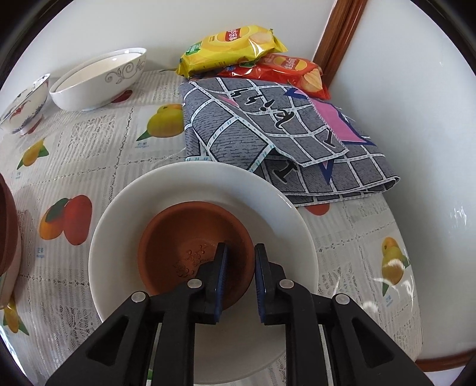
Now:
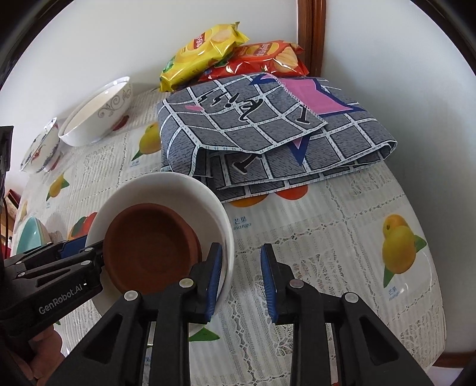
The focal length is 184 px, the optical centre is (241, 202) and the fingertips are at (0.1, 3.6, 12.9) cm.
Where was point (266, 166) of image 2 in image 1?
[301, 179]
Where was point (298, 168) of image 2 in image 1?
[326, 187]
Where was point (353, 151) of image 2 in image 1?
[369, 180]
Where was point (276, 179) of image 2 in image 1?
[310, 194]
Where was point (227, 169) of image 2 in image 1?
[269, 176]
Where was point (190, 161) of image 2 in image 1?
[253, 158]
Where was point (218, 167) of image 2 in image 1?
[260, 172]
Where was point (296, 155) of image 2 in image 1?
[324, 174]
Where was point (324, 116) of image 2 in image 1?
[345, 143]
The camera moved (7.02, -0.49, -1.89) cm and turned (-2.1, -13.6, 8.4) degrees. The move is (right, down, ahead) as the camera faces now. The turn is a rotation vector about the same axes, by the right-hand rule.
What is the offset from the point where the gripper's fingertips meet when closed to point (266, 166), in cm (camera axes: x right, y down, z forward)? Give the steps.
Same point in image 1: (301, 179)
Lens distortion: small
Without the rotation = (301, 179) rotated by (2.1, 13.6, -8.4) degrees = (350, 156)
Disparity in x = 350 - 266 = 84 px
Pixels from centre = 350 - 241 = 109 px
Depth = (focal length · move right - pixels from centre · move ahead) / disparity = (184 · 7.02 - 109 · (-1.89)) / 84 = (1291.68 - (-206.01)) / 84 = 1497.69 / 84 = 17.8 cm
Right of the camera = (x - centre x) · depth / focal length = (266 - 241) · 17.8 / 184 = 2.4 cm
Down from the camera = (y - centre y) · depth / focal length = (166 - 202) · 17.8 / 184 = -3.5 cm
Offset = (right, down, depth) - fingertips = (2.4, -3.5, 17.8) - (0.1, 3.6, 12.9) = (2.3, -7.1, 4.9) cm
Between the fingers? no
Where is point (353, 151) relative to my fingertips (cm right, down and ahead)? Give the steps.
Same point in image 1: (369, 180)
Lens distortion: too large to triangulate
Estimated depth ≈ 15.6 cm
Right of the camera ≈ 11.3 cm
Down from the camera ≈ -5.2 cm
Offset = (right, down, depth) - fingertips = (11.3, -5.2, 15.6) - (0.1, 3.6, 12.9) = (11.2, -8.8, 2.7) cm
Between the fingers? no
